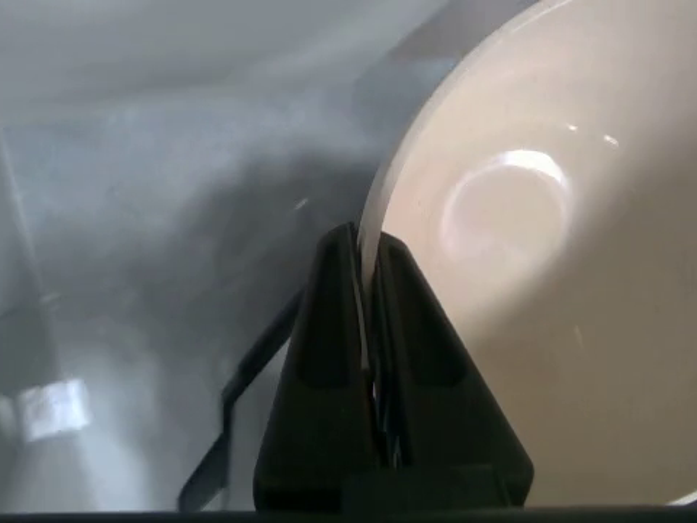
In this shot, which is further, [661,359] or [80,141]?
[80,141]

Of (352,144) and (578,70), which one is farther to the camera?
(352,144)

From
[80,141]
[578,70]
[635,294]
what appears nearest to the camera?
[578,70]

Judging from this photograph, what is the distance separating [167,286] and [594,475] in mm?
619

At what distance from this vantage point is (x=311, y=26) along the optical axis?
28.9cm

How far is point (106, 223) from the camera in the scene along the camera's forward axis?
63.4cm

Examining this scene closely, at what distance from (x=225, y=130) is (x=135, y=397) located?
0.418m

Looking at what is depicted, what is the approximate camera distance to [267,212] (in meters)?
0.679

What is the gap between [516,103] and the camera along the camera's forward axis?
157 mm

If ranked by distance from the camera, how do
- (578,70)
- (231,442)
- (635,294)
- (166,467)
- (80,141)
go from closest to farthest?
(578,70) < (635,294) < (231,442) < (80,141) < (166,467)

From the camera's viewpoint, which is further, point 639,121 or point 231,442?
point 231,442

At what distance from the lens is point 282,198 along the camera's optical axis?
679 millimetres

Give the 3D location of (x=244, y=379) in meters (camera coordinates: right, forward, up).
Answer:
(-0.111, 0.495, -0.126)

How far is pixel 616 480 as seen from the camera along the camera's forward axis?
0.154m

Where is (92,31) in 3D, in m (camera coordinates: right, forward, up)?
(-0.134, 0.240, 0.120)

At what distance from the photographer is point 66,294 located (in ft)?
2.104

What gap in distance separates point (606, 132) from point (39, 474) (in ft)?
2.310

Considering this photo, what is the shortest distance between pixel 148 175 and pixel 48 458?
40.2 cm

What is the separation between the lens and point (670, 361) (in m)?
0.172

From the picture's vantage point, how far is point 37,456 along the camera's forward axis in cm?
57.6

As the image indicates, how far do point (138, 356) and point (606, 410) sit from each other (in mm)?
657

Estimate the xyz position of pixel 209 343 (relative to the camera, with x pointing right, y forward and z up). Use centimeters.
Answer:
(-21.0, 70.2, -12.4)

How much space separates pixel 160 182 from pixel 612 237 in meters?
0.586
